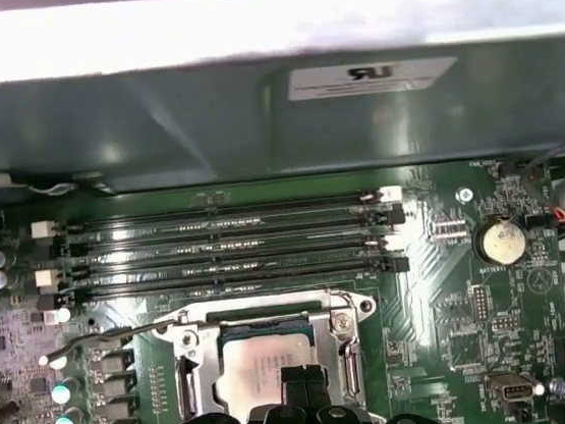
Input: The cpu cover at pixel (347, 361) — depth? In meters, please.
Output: 0.178 m.
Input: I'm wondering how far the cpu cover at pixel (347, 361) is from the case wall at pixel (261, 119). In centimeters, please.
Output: 12.4 cm.
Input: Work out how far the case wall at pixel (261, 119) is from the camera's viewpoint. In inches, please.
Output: 3.9 in.
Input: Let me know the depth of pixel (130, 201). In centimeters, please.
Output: 18.4 cm.
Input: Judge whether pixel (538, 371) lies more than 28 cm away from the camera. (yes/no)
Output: No.
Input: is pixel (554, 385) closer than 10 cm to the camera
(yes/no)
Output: No.
